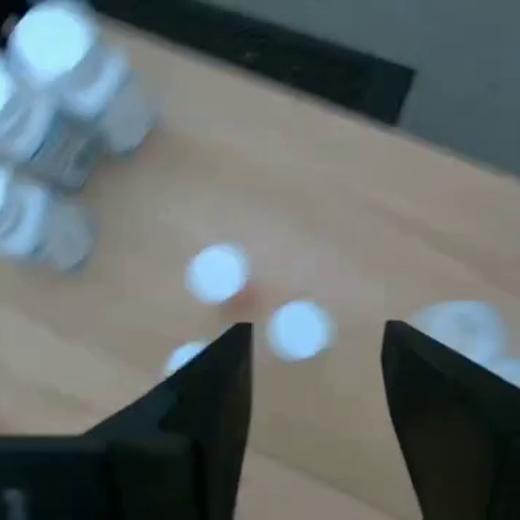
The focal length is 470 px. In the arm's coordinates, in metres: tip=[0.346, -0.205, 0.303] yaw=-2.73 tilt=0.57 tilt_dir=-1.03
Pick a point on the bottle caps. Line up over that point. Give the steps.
Bottle caps: at (218, 272)
Going straight down, the gripper lands at: (315, 359)
Error right in the image ≈ -0.057 m
Error up in the image ≈ 0.050 m
Image right, in the arm's axes = (cos(yaw), sin(yaw)) = (cos(-2.73), sin(-2.73)) = (-0.916, -0.400)
Image up, in the arm's axes = (-sin(yaw), cos(yaw)) = (0.400, -0.916)
Move = error right · image right + error up · image up = -0.057 · (-0.916, -0.400) + 0.050 · (0.400, -0.916) = (0.072, -0.023) m
New position = tip + move = (0.346, -0.205) + (0.072, -0.023) = (0.418, -0.228) m
Length of the move = √(0.072² + (-0.023)²) = 0.076 m
Already lined up (within 0.02 m)? 0.076 ≥ 0.02, so no
